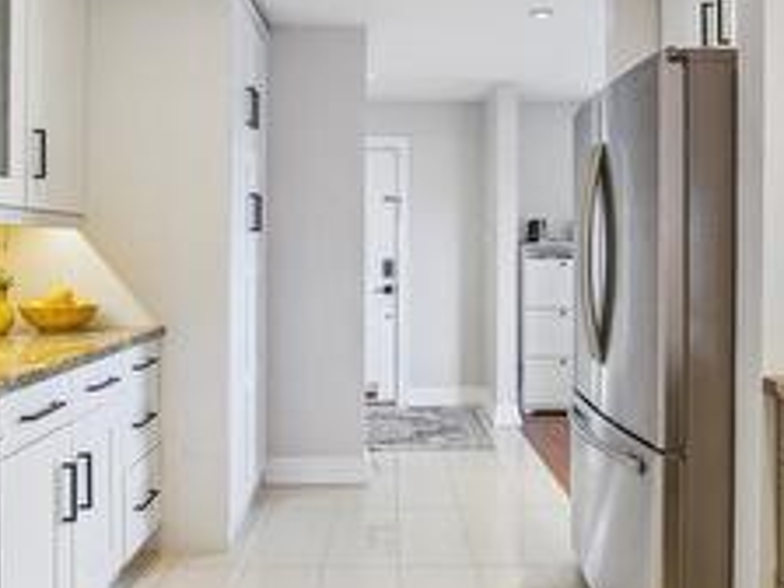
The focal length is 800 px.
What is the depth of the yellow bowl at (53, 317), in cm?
303.4
